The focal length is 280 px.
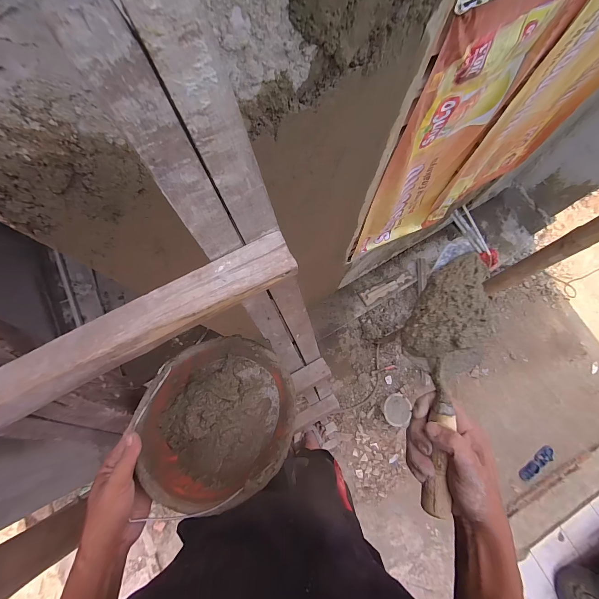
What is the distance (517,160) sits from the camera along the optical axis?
1.88 meters

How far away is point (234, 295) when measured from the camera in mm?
285

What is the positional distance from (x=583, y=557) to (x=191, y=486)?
2.44 meters

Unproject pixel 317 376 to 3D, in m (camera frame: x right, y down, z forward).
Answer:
(0.039, 0.167, 0.611)

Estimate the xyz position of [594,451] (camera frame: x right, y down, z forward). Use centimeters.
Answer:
(200.0, 102.6, 189.1)

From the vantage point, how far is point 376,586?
22.1 cm

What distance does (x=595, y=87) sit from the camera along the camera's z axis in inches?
56.67

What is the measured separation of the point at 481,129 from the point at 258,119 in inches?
40.38

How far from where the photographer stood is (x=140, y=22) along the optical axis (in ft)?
0.49

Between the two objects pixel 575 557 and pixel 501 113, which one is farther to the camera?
pixel 575 557

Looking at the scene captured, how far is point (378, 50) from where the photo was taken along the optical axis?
523 mm

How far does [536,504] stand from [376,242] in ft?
6.50

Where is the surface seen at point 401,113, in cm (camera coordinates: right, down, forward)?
(27.6, -50.1, 74.7)

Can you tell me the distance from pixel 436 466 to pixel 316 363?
0.34m

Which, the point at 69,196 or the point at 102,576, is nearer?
the point at 102,576

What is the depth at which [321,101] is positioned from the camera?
558mm

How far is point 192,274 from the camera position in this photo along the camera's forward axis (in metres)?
0.28

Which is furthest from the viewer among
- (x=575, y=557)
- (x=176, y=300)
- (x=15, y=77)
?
(x=575, y=557)

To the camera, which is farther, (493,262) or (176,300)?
(493,262)

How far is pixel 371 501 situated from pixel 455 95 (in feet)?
7.83

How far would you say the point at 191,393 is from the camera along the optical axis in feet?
1.67

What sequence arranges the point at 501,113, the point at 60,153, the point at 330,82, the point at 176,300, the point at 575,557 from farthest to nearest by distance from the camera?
the point at 575,557, the point at 501,113, the point at 330,82, the point at 60,153, the point at 176,300

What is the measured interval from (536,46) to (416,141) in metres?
0.40
